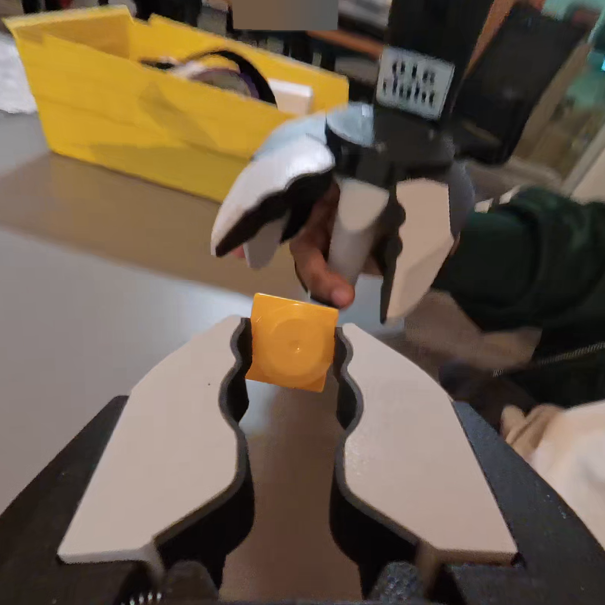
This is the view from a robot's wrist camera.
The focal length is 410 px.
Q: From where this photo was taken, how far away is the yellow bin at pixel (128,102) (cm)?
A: Approx. 39cm.
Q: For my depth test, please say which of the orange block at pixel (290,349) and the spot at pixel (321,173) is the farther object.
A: The spot at pixel (321,173).
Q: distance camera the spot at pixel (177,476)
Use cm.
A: Approx. 7cm.
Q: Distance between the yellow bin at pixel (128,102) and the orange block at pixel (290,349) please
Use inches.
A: Approx. 14in.
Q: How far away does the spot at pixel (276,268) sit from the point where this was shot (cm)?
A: Approx. 37cm.
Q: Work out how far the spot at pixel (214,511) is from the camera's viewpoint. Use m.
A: Approx. 0.06m.
